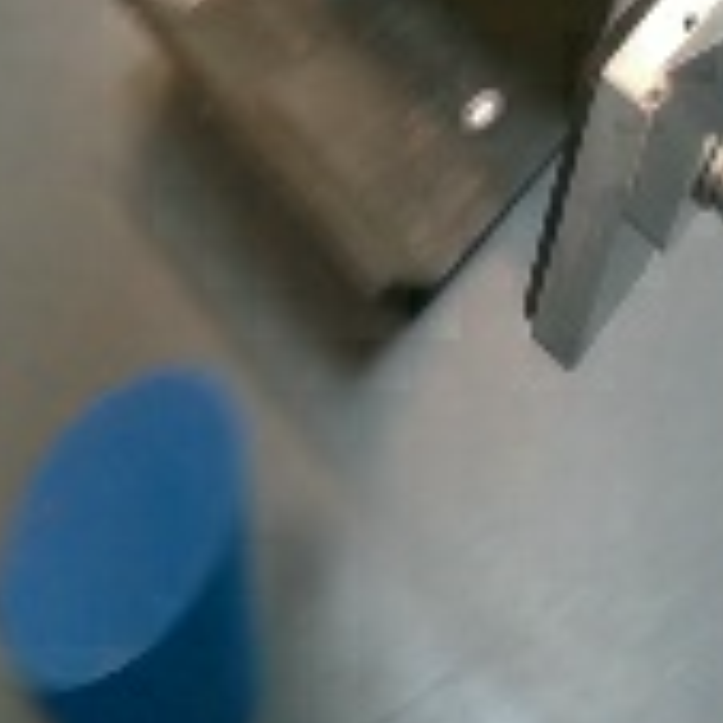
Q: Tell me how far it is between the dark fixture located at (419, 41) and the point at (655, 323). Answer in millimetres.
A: 107 millimetres.
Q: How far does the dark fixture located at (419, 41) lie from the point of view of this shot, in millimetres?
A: 347 millimetres.
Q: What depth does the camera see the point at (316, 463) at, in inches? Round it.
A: 12 inches.
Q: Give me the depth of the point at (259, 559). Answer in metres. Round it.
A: 0.29 metres.
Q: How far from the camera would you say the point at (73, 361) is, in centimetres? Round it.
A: 30 centimetres.
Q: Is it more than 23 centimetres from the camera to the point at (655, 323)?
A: Yes.
